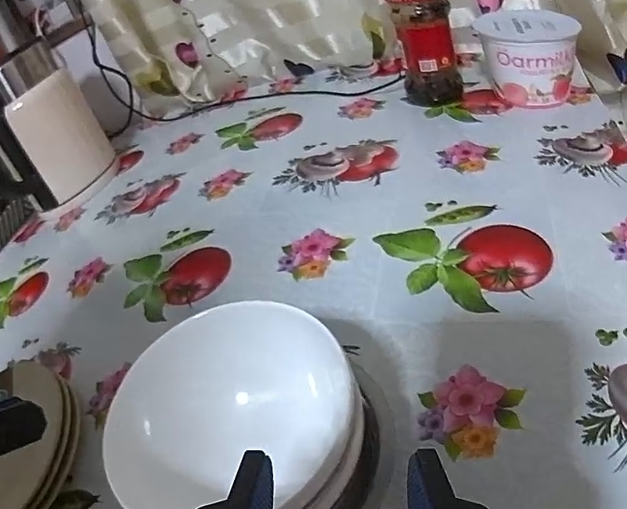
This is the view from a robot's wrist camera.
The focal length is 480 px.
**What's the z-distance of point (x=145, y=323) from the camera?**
37.3cm

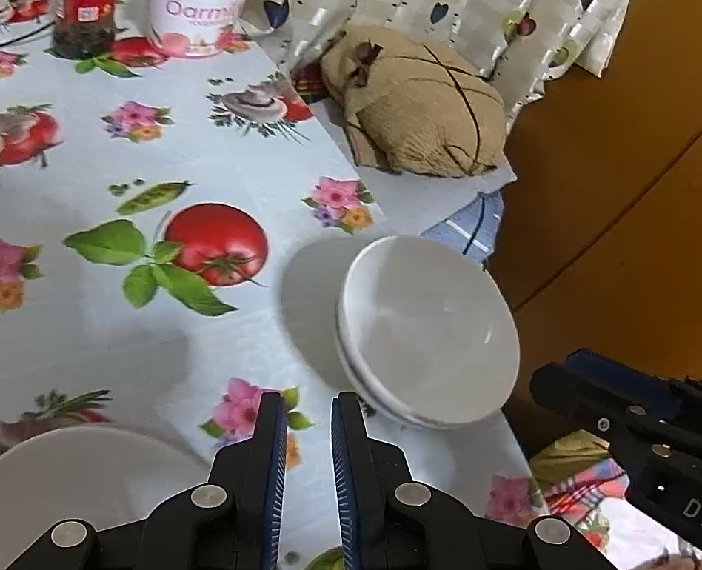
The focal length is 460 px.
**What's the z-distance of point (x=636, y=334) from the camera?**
81.6cm

